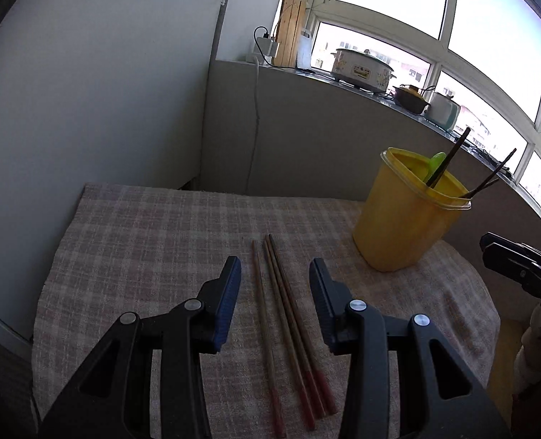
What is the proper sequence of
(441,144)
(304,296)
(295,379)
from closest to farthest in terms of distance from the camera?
(295,379) < (304,296) < (441,144)

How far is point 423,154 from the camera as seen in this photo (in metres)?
0.327

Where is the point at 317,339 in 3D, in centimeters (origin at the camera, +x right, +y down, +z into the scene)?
(3.6, 9.5, 15.3)

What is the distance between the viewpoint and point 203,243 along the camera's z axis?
0.195m

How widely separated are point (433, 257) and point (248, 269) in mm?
278

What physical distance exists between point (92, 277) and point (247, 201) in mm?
185

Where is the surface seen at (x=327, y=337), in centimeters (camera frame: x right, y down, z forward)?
(1.9, 4.0, 6.5)

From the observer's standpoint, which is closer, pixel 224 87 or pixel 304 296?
pixel 304 296

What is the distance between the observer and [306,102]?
1.180 ft

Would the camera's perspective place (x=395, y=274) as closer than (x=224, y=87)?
Yes

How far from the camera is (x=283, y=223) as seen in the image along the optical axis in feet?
0.810

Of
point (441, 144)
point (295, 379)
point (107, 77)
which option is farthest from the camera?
point (441, 144)

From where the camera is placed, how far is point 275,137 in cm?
41.9

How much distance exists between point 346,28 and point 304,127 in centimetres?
87.0

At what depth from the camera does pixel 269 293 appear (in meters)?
0.177

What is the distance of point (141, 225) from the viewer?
185mm

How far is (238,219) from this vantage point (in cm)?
23.2

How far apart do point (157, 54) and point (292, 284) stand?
43.1 cm

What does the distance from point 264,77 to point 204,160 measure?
24.7 cm

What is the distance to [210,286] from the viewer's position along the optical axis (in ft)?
0.301

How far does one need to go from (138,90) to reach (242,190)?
32.5cm

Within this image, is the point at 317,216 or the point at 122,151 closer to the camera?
the point at 317,216

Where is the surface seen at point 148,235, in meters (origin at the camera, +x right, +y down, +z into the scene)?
(-0.112, 0.016, 0.181)
